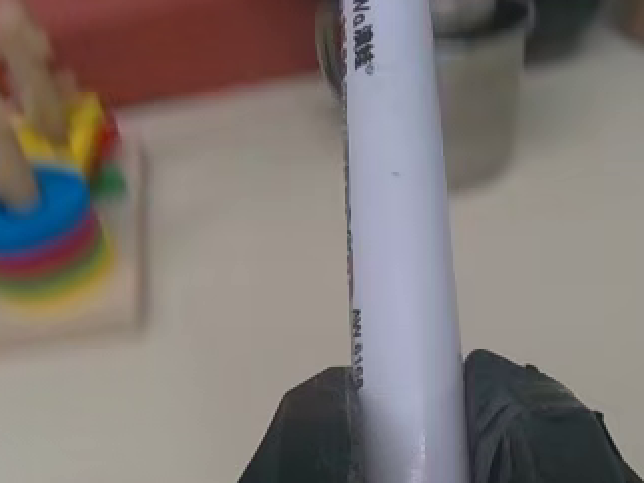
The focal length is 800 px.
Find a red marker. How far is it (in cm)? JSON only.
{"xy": [408, 355], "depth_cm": 9.7}
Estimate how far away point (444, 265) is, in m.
0.10
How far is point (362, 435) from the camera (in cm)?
9.4
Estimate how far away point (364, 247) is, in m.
0.11
